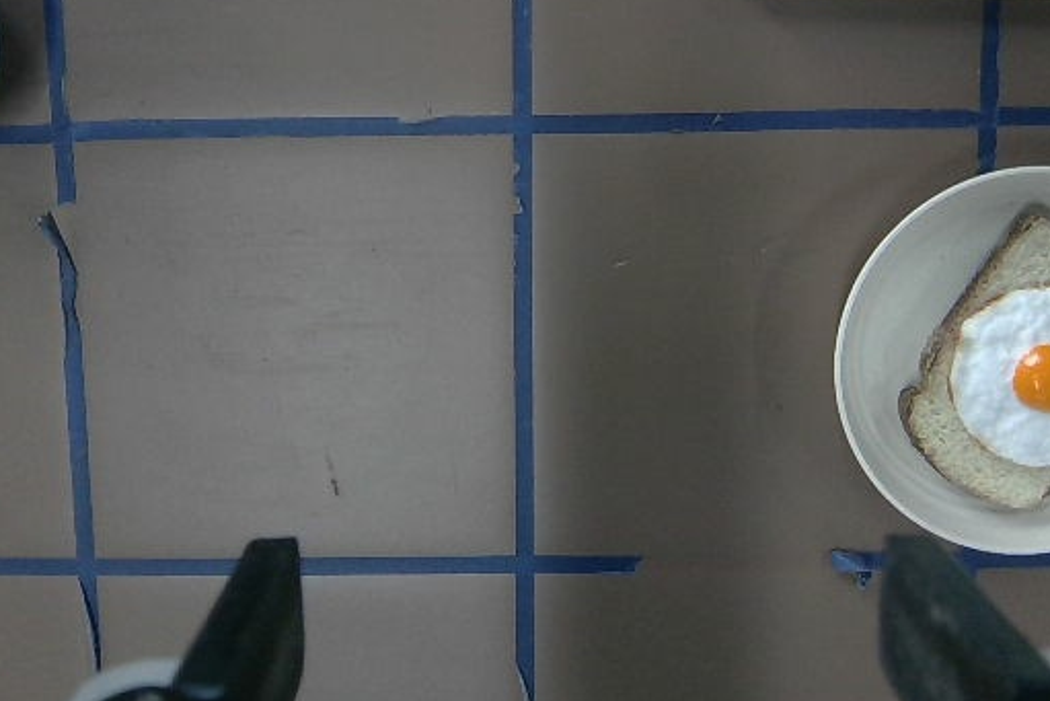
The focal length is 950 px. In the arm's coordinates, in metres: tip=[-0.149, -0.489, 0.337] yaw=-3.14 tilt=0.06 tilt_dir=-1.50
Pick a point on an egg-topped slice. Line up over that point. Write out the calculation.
Egg-topped slice: at (1040, 371)
Spot straight below the gripper: (540, 291)
Offset right in the picture ≈ 0.245 m
Offset up in the picture ≈ -0.040 m
Picture right, in the arm's axes = (cos(yaw), sin(yaw)) = (cos(-3.14), sin(-3.14)) = (-1.000, -0.002)
Picture up, in the arm's axes = (-sin(yaw), cos(yaw)) = (0.002, -1.000)
Move = offset right × picture right + offset up × picture up = 0.245 × (-1.000, -0.002) + (-0.040) × (0.002, -1.000) = (-0.245, 0.040) m
Target = tip + move = (-0.149, -0.489) + (-0.245, 0.040) = (-0.394, -0.449) m
Length of the move = √((-0.245)² + 0.040²) = 0.248 m
Lined up to begin with (within 0.02 m)? 0.248 ≥ 0.02, so no
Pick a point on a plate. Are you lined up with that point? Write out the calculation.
Plate: at (925, 262)
Spot straight below the gripper: (540, 291)
Offset right in the picture ≈ 0.198 m
Offset up in the picture ≈ 0.013 m
Picture right, in the arm's axes = (cos(yaw), sin(yaw)) = (cos(-3.14), sin(-3.14)) = (-1.000, -0.002)
Picture up, in the arm's axes = (-sin(yaw), cos(yaw)) = (0.002, -1.000)
Move = offset right × picture right + offset up × picture up = 0.198 × (-1.000, -0.002) + 0.013 × (0.002, -1.000) = (-0.198, -0.013) m
Target = tip + move = (-0.149, -0.489) + (-0.198, -0.013) = (-0.347, -0.502) m
Length of the move = √((-0.198)² + (-0.013)²) = 0.198 m
Lined up (within 0.02 m)? 0.198 ≥ 0.02, so no
